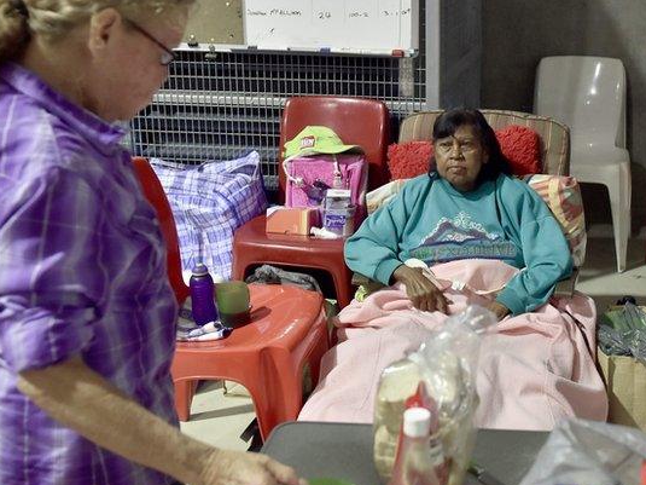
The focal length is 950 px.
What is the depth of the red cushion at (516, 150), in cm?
336.3
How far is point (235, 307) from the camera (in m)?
2.73
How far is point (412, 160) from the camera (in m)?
3.43
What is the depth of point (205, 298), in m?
2.70
